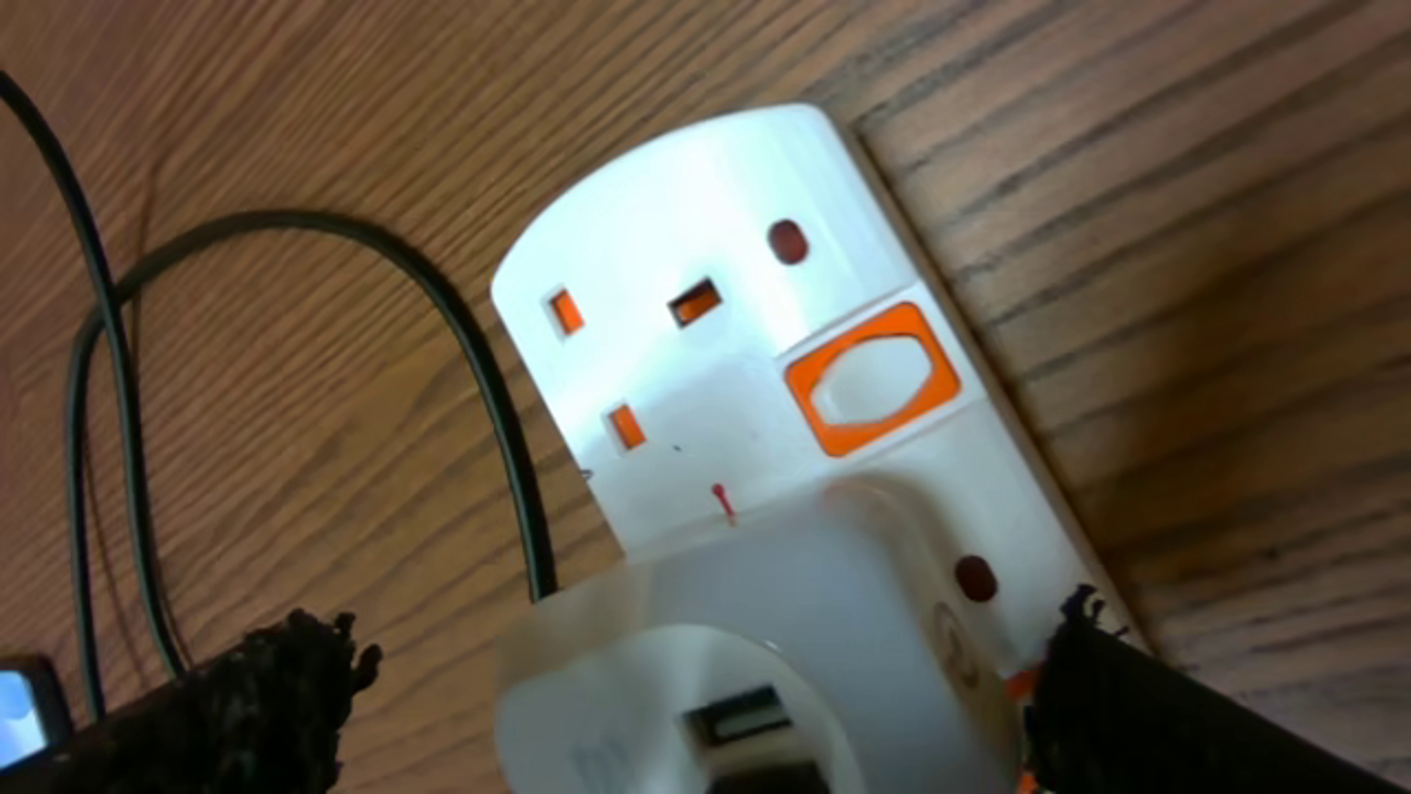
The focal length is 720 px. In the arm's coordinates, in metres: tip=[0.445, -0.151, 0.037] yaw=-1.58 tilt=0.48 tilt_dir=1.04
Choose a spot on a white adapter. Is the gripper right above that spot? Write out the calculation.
White adapter: at (860, 559)
Where the gripper would land: (697, 656)
Offset right in the picture ≈ 0.022 m
Offset up in the picture ≈ 0.019 m
Picture right, in the arm's axes = (cos(yaw), sin(yaw)) = (cos(-1.58), sin(-1.58)) = (-0.009, -1.000)
Picture up, in the arm's axes = (-sin(yaw), cos(yaw)) = (1.000, -0.009)
Move = offset right · picture right + offset up · picture up = 0.022 · (-0.009, -1.000) + 0.019 · (1.000, -0.009) = (0.019, -0.022) m
Goal = tip + move = (0.445, -0.151) + (0.019, -0.022) = (0.464, -0.173) m
Length of the move = √(0.019² + (-0.022)²) = 0.029 m
Lined up (within 0.02 m)? 0.029 ≥ 0.02, so no
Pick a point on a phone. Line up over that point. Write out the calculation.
Phone: at (36, 726)
Where the gripper would land: (697, 656)
Offset right in the picture ≈ -0.313 m
Offset up in the picture ≈ -0.136 m
Picture right, in the arm's axes = (cos(yaw), sin(yaw)) = (cos(-1.58), sin(-1.58)) = (-0.009, -1.000)
Picture up, in the arm's axes = (-sin(yaw), cos(yaw)) = (1.000, -0.009)
Move = offset right · picture right + offset up · picture up = -0.313 · (-0.009, -1.000) + (-0.136) · (1.000, -0.009) = (-0.133, 0.314) m
Goal = tip + move = (0.445, -0.151) + (-0.133, 0.314) = (0.312, 0.163) m
Length of the move = √((-0.133)² + 0.314²) = 0.341 m
Lined up to begin with (within 0.02 m)? 0.341 ≥ 0.02, so no
